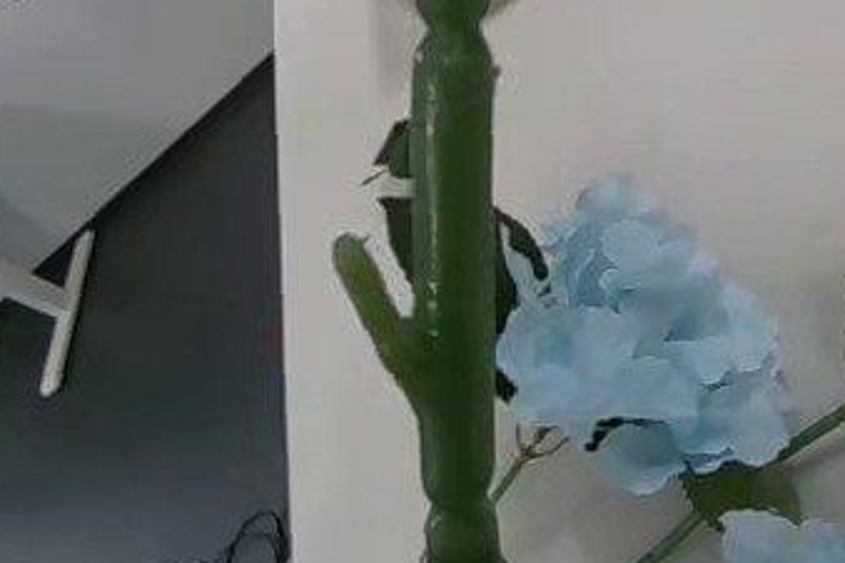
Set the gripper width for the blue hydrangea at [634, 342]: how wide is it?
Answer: Close to 9.3 centimeters.
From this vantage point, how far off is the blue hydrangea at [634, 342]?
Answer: Depth: 34.5 centimeters.
